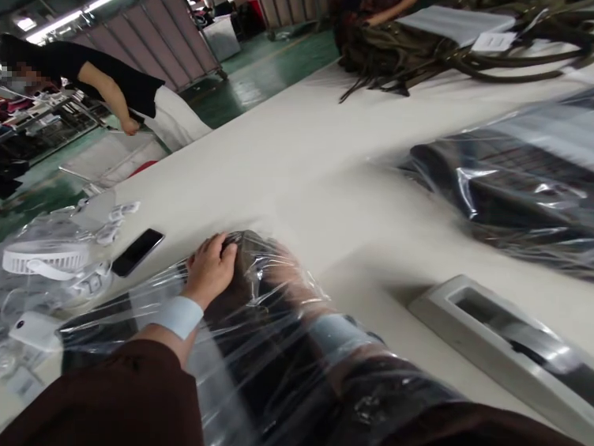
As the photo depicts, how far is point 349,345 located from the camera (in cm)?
30.4

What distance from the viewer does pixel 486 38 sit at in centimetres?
69.9

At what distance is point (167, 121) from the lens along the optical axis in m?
1.054

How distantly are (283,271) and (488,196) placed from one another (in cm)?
33.9

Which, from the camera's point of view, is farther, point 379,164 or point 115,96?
point 115,96

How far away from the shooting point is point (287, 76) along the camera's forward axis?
352.1 centimetres

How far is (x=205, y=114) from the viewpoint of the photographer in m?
3.524

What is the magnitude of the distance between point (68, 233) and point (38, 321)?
1.290 ft

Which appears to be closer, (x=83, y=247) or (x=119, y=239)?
(x=83, y=247)

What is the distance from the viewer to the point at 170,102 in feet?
3.293

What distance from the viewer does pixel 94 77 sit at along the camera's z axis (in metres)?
0.766

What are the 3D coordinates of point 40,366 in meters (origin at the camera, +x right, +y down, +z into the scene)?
(-0.542, 0.414, 0.446)

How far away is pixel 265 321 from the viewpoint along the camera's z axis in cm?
33.8

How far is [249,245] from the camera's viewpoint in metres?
0.414

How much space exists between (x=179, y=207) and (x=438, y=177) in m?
0.595

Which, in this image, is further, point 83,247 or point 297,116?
point 297,116

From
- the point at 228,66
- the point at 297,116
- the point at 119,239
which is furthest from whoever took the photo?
the point at 228,66

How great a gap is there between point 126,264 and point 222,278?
1.334ft

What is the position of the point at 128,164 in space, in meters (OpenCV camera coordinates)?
(-1.128, -0.519, 1.387)

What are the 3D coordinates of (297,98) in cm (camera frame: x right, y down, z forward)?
(0.3, -62.0, 88.8)

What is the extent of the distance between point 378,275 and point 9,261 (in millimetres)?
719

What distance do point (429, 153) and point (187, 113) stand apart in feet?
3.645

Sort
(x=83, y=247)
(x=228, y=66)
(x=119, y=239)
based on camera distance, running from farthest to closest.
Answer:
(x=228, y=66)
(x=119, y=239)
(x=83, y=247)
